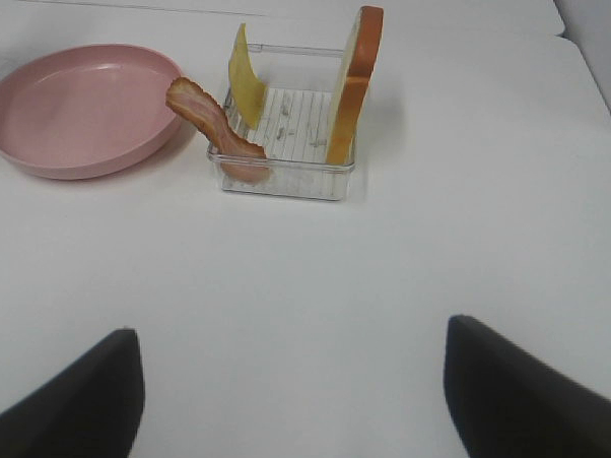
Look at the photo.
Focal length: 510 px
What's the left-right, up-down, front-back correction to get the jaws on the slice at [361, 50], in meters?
right 0.071; up 0.057; forward 0.348
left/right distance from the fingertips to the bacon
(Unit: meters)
left 0.078
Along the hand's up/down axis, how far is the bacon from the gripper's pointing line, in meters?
up 0.015
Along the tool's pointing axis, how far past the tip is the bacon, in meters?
0.356
